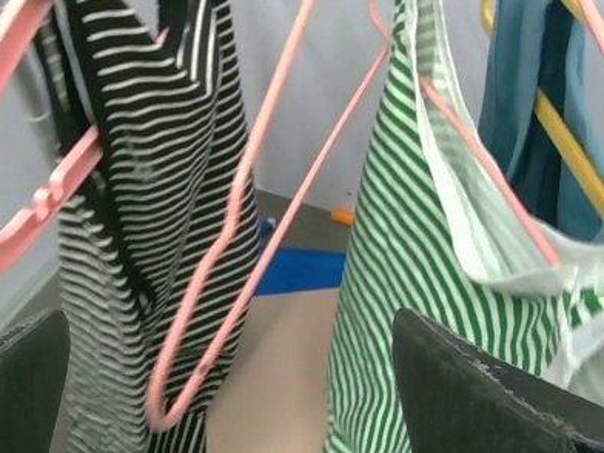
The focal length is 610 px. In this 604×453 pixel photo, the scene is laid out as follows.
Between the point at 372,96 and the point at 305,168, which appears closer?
the point at 372,96

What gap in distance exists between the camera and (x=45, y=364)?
0.124m

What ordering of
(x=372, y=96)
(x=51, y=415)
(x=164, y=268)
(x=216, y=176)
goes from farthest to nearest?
(x=372, y=96) → (x=216, y=176) → (x=164, y=268) → (x=51, y=415)

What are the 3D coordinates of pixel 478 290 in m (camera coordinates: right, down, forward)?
(0.089, 0.033, 0.317)

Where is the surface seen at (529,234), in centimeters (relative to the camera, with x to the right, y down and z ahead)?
(10.0, 0.4, 27.6)

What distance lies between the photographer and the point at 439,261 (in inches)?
13.76

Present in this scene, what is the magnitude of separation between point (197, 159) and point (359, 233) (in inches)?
4.91

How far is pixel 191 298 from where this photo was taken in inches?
16.91

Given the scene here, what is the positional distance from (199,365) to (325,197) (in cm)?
34.3

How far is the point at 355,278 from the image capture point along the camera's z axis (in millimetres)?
436

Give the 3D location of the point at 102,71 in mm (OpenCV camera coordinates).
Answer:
(-100, -78, 296)

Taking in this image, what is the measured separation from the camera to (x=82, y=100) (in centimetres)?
30.3

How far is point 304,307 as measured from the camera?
648mm

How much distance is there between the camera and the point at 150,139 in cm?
33.9

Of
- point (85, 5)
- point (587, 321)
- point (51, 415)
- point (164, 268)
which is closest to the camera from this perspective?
point (51, 415)

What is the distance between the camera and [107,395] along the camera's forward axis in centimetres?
42.0

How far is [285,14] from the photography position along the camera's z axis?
0.609 m

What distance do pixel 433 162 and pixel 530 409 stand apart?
0.888 feet

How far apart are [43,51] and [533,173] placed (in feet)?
0.950

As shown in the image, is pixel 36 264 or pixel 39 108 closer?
pixel 39 108

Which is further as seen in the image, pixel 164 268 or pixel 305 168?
pixel 305 168

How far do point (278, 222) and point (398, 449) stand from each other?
434mm

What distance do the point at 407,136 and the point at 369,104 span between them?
0.278m
